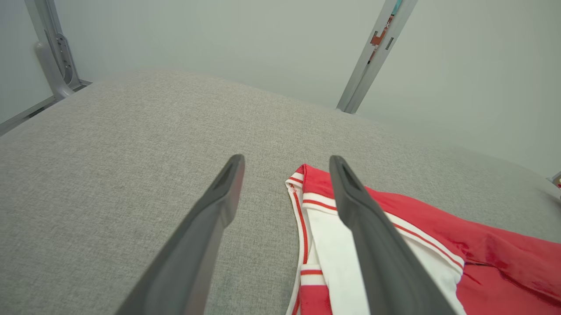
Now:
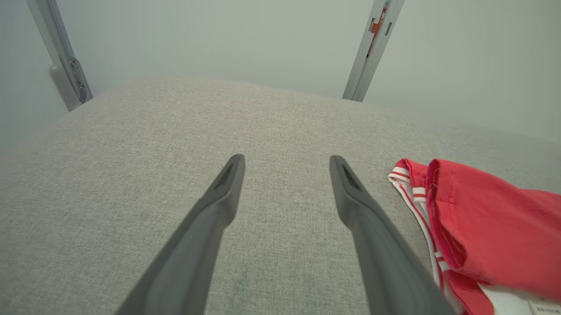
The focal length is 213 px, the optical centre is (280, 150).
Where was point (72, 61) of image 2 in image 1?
[60, 38]
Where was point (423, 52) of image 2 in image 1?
[420, 69]
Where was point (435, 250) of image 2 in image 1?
hidden
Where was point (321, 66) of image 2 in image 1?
[320, 72]
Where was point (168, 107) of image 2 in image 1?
[165, 109]
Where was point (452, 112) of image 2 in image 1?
[440, 130]
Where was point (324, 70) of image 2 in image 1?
[323, 76]
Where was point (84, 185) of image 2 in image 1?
[73, 194]
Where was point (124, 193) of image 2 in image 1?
[117, 207]
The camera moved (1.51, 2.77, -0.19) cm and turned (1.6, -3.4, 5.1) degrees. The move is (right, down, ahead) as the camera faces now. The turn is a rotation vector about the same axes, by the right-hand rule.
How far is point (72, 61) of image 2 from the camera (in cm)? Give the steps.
Same point in image 1: (60, 38)
Lens distortion: too large to triangulate
Depth by eye ≈ 73.3 cm
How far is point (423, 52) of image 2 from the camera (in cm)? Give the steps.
Same point in image 1: (420, 69)
Lens distortion: small
Without the rotation = (420, 69) rotated by (-1.6, 3.4, -5.1) degrees = (429, 60)
Shift in y = 60 − 52 = 8 px, too small to triangulate
Depth by eye ≈ 63.7 cm
